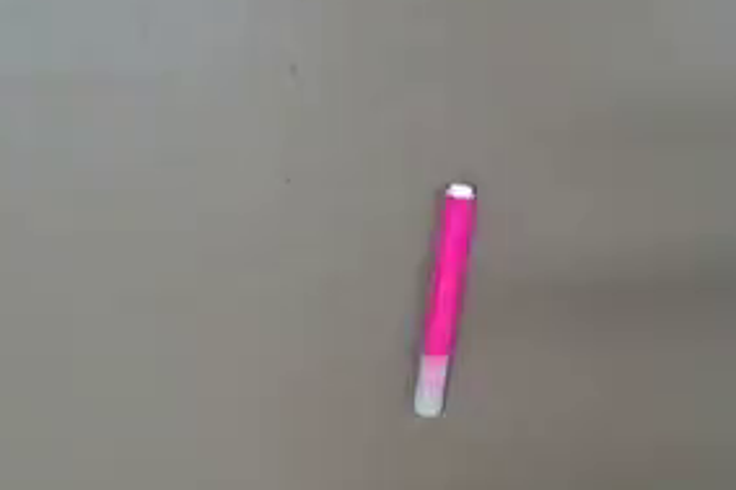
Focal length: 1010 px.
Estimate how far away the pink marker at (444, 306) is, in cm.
57.7
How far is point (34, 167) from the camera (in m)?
0.556
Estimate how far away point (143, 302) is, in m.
0.569
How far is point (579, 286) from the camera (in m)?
0.568
